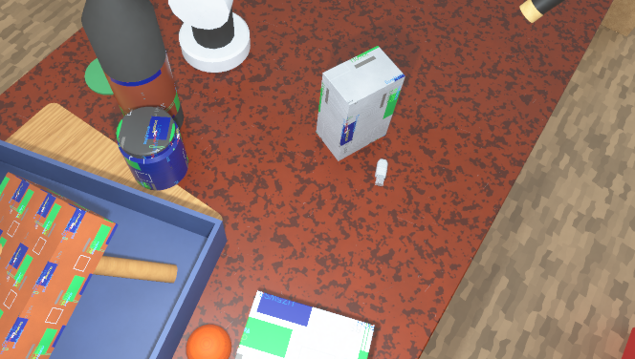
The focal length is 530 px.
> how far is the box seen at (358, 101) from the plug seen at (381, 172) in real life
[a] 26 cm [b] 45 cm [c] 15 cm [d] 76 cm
[c] 15 cm
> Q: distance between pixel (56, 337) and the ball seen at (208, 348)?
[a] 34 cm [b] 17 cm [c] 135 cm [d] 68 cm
[b] 17 cm
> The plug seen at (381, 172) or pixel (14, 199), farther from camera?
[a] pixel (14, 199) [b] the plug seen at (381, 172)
[b] the plug seen at (381, 172)
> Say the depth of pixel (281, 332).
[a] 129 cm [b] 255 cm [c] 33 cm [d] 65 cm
[d] 65 cm
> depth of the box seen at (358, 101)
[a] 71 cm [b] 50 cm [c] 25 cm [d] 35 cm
[a] 71 cm
